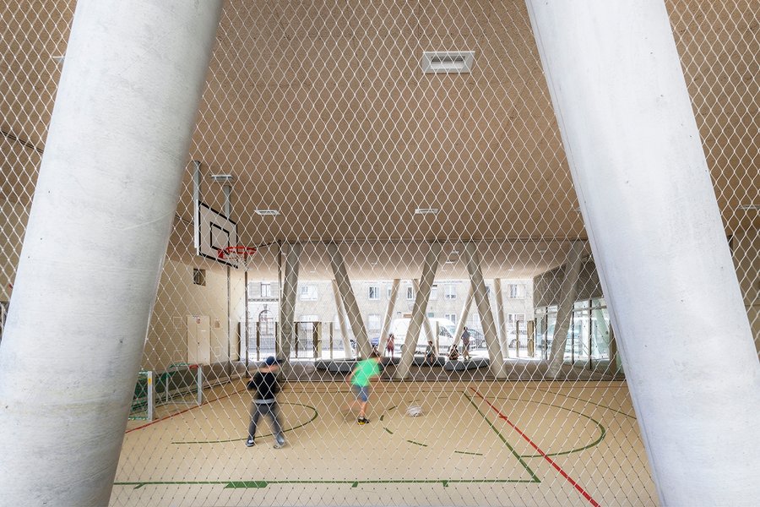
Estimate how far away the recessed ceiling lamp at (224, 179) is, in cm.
628.9
